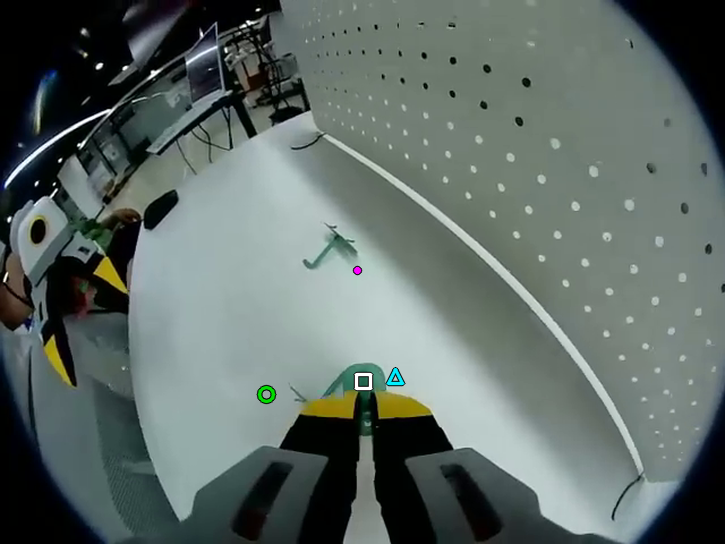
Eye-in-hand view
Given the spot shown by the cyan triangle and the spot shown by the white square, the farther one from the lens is the spot shown by the cyan triangle.
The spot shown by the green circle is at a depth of 0.16 meters.
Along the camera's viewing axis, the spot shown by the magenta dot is 0.21 meters out.
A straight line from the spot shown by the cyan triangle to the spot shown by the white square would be 0.04 meters long.
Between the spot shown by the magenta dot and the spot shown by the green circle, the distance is 0.13 meters.
